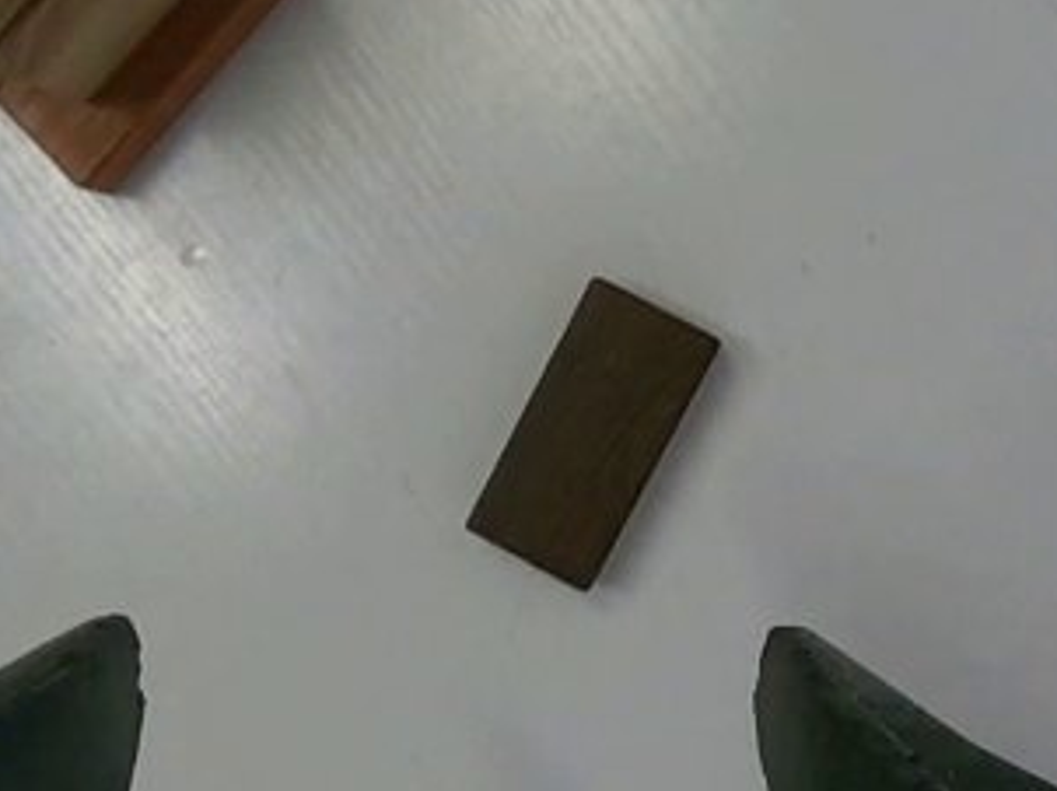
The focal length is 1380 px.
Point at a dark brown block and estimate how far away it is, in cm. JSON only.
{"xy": [617, 386], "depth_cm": 28.3}
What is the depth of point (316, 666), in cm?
31.5
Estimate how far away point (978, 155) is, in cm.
28.1
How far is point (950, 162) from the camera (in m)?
0.282
